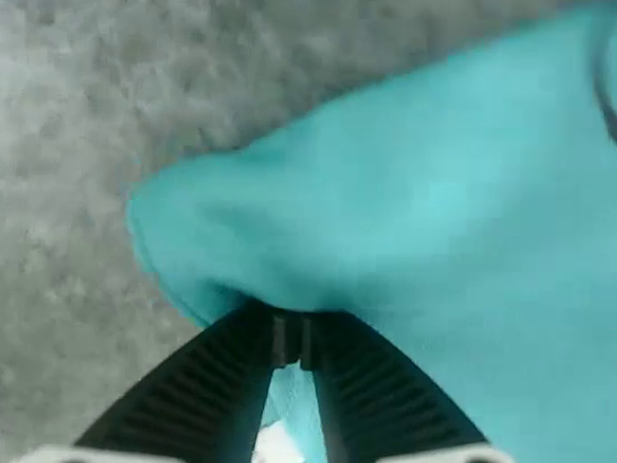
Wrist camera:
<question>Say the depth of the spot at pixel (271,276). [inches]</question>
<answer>5.0in.</answer>
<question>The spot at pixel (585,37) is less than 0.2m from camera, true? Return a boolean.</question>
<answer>True</answer>
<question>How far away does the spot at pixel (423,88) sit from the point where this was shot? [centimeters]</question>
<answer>10.6cm.</answer>
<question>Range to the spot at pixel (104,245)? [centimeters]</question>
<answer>12.9cm.</answer>
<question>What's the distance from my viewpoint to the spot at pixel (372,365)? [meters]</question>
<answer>0.103m.</answer>
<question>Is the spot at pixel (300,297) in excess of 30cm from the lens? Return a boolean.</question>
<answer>False</answer>
